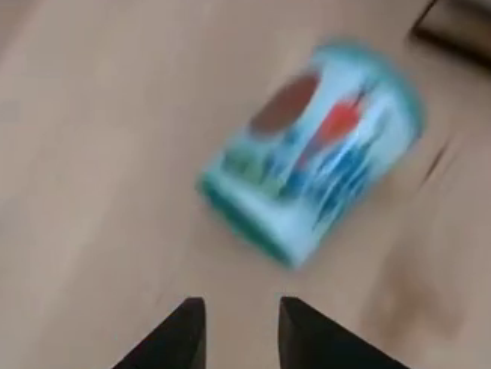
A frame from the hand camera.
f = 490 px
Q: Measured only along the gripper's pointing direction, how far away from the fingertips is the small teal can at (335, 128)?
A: About 10.5 cm.
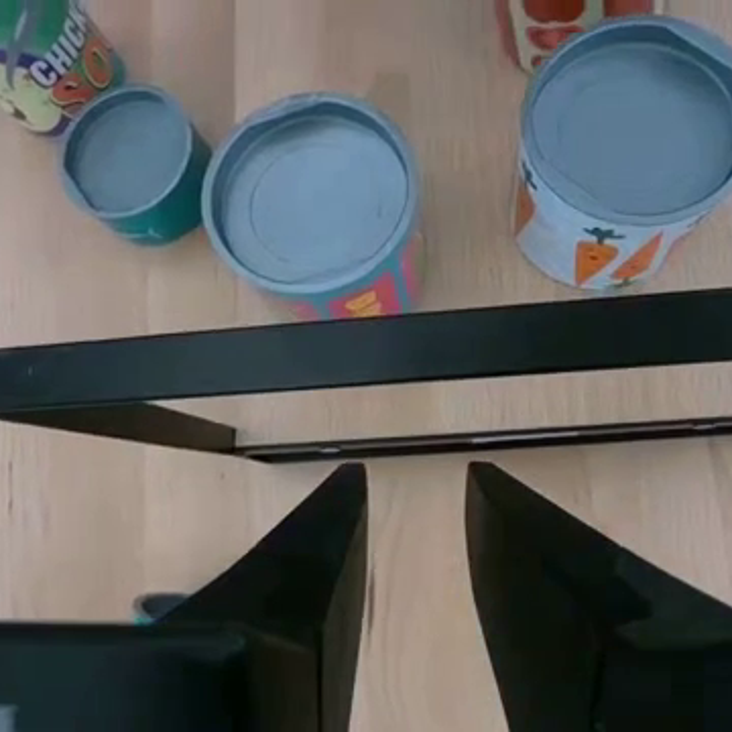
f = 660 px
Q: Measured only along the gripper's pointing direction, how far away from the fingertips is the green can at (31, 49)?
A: About 21.5 cm.
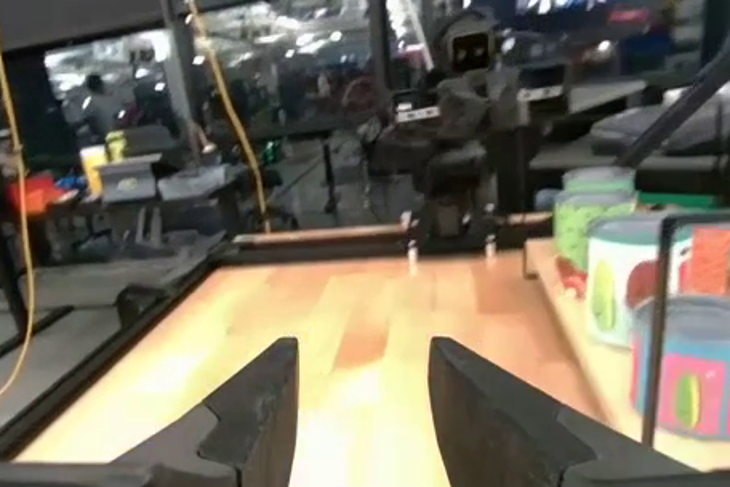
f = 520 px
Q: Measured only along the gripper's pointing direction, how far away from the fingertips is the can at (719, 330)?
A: About 14.5 cm.
